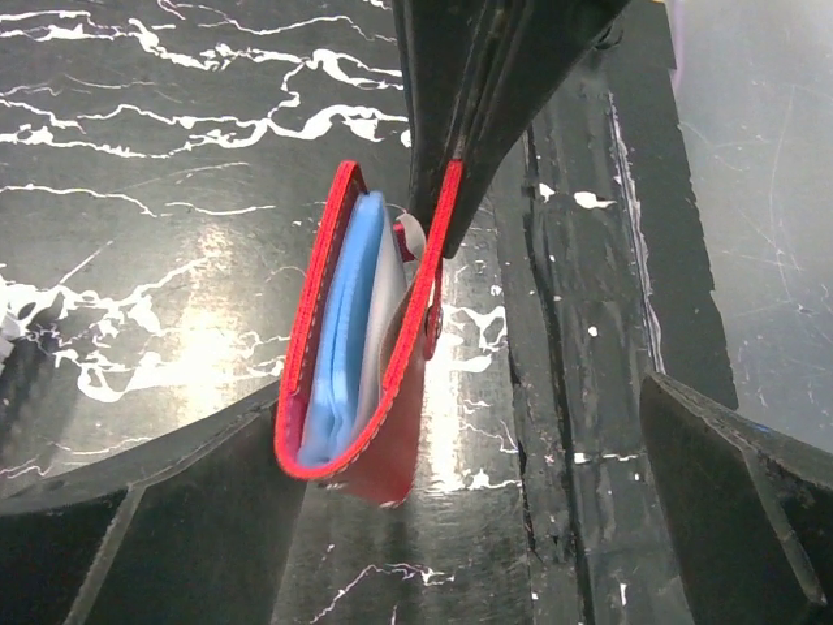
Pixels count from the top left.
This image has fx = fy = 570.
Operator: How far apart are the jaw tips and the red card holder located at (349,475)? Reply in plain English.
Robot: From the fingertips, the distance to the red card holder located at (349,475) comes to 4.5 centimeters.
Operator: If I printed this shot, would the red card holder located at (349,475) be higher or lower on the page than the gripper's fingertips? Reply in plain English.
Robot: In the shot, the red card holder located at (349,475) appears lower than the gripper's fingertips.
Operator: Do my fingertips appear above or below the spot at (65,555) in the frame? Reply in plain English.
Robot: The fingertips appear above the spot at (65,555) in the frame.
